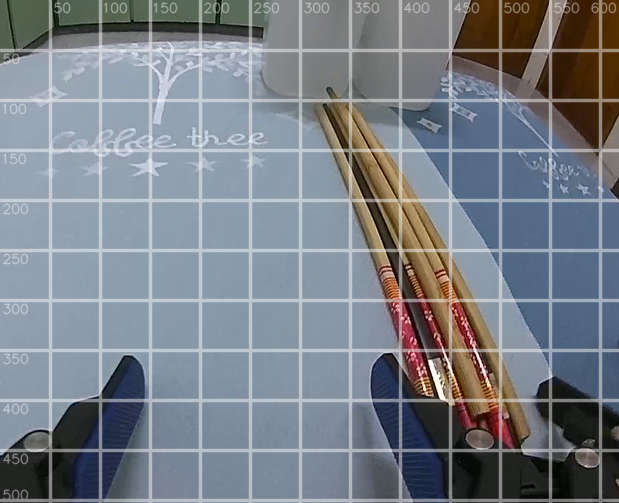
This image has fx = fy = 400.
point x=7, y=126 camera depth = 0.204 m.
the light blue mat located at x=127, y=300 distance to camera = 0.142 m.
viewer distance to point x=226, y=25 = 1.811 m.
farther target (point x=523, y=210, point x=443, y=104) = Point x=443, y=104.
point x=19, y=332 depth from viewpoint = 0.120 m.
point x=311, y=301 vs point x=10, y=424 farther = Point x=311, y=301.
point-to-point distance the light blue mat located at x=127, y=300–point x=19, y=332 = 0.046 m.
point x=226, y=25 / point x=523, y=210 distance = 2.016 m.
